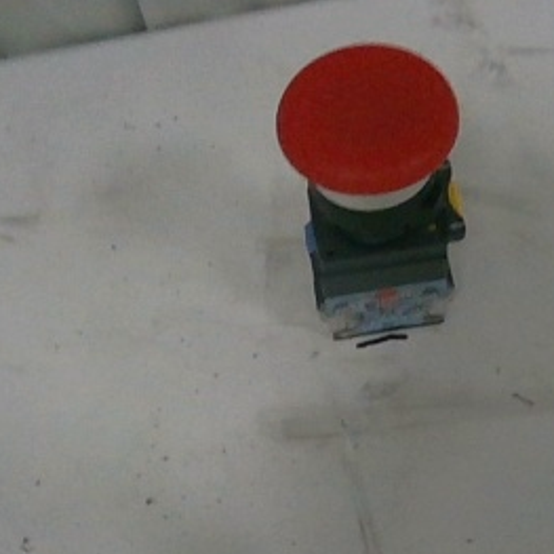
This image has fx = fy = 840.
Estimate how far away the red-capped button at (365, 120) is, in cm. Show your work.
Real size ≈ 3.9 cm
Edges: (277, 120), (458, 120)
Size in the image = 458 − 277 = 181 px
Depth = focal length × real size ÷ size in the image = 840 × 3.9 ÷ 181 = 18.1 cm
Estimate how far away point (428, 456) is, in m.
0.226
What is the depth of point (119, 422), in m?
0.236
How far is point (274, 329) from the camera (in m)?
0.244
